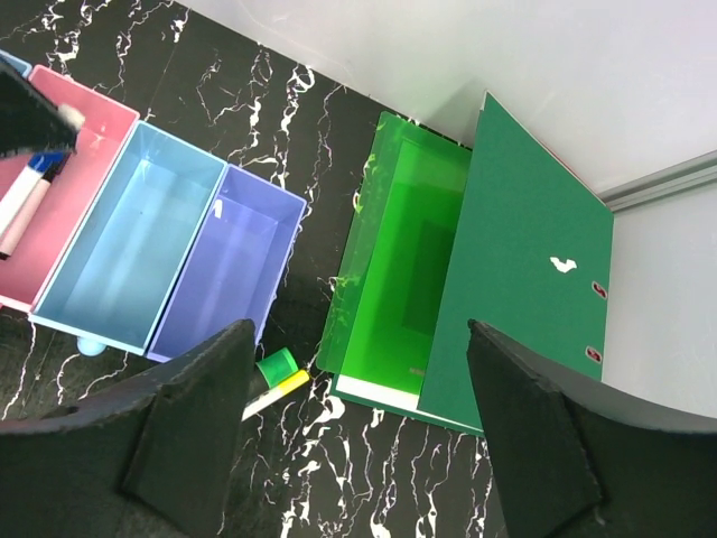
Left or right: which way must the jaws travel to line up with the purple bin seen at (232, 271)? left
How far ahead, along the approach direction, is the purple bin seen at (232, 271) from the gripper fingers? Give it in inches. 7.5 inches
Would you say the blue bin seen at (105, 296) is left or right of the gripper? left
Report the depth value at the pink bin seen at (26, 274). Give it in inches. 13.7 inches
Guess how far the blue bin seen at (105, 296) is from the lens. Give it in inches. 14.5 inches
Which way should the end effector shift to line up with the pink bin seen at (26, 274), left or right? left
